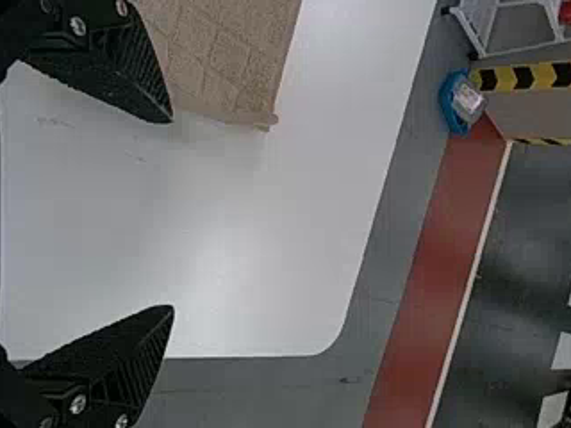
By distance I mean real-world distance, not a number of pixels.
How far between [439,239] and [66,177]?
225.7cm

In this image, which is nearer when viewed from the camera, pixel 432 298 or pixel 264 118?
pixel 264 118

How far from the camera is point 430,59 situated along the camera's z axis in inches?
73.40

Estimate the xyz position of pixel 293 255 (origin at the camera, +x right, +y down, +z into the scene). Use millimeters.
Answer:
(9, 40, 368)

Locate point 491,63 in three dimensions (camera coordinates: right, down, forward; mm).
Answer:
(1141, -836, 2027)

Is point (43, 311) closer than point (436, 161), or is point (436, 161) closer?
point (43, 311)

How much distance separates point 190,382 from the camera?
1.278 metres

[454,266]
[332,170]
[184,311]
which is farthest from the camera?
[454,266]

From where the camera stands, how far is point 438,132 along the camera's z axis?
79.70 inches

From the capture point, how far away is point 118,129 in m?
0.261

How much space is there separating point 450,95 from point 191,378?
174.5 cm

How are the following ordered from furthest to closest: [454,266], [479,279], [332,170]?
1. [479,279]
2. [454,266]
3. [332,170]

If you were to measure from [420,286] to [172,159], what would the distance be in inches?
83.53

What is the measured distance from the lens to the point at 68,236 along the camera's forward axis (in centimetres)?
25.2

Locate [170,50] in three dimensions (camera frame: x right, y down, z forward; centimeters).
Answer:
(-7.8, -11.2, 27.2)

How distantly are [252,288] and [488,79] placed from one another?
2.218 m

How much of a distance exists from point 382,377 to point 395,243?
0.754 m

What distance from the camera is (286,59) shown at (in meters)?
0.332

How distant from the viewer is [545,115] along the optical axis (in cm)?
210.2

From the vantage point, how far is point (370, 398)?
2011 mm

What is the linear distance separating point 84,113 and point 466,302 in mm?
2900

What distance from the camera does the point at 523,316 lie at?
12.278ft

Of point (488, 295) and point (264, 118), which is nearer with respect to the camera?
point (264, 118)
